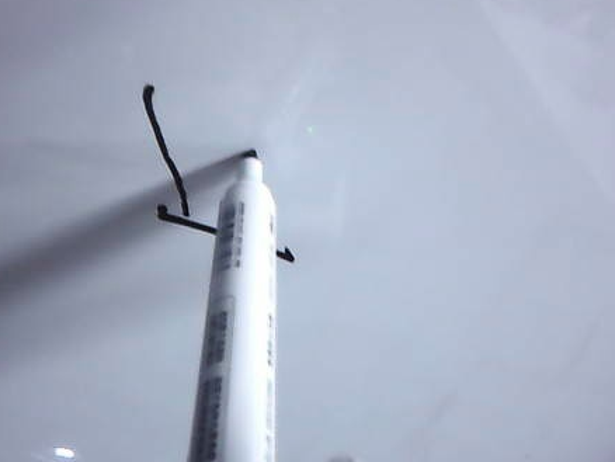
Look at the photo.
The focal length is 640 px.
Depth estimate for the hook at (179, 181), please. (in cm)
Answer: 19.3 cm
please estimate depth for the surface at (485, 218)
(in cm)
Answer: 19.5 cm
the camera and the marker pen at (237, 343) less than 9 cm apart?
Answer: No
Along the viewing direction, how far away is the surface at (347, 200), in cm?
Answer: 19.4 cm
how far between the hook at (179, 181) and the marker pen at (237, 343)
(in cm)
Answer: 8.5 cm
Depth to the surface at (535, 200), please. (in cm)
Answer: 19.0 cm
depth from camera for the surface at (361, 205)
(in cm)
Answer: 19.4 cm
